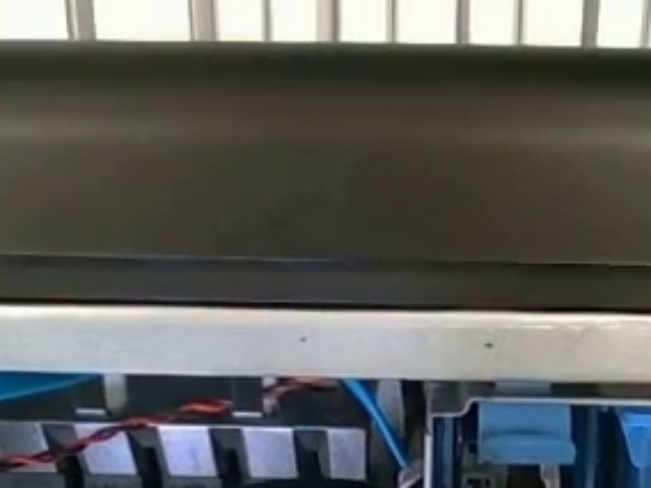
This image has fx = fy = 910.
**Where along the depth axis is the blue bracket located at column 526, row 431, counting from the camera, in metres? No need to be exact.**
around 0.15 m

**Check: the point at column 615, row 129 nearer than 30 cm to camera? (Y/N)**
Y

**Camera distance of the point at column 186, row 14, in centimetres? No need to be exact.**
around 31 cm

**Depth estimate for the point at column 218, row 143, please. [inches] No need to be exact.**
around 5 in

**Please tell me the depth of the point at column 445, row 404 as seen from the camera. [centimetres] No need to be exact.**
around 16 cm

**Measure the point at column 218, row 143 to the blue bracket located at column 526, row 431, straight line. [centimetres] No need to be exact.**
around 7 cm

